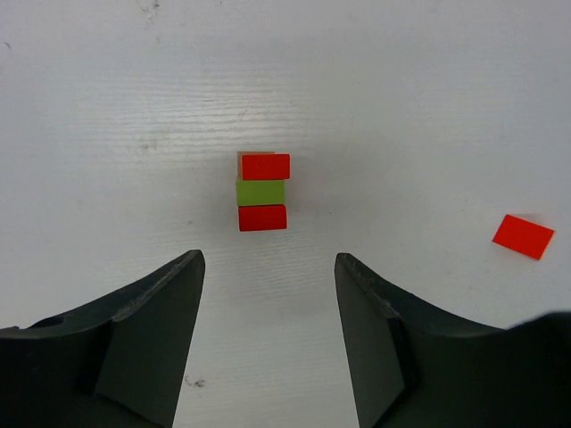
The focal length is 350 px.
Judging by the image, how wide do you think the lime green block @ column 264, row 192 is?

Around 1.3 centimetres across.

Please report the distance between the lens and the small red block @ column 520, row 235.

Somewhere near 26.9 centimetres.

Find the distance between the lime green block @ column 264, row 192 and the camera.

Approximately 17.8 centimetres.

